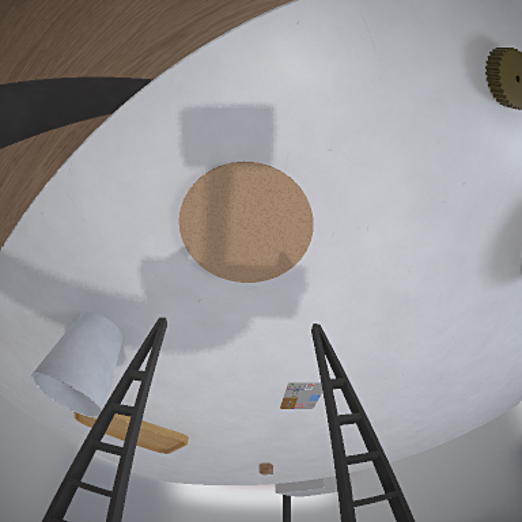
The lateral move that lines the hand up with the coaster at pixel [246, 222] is 0.2 centimeters right.
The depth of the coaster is 19.7 centimeters.
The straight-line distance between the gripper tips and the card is 29.9 centimeters.
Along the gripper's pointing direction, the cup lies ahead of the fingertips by 4.0 centimeters.
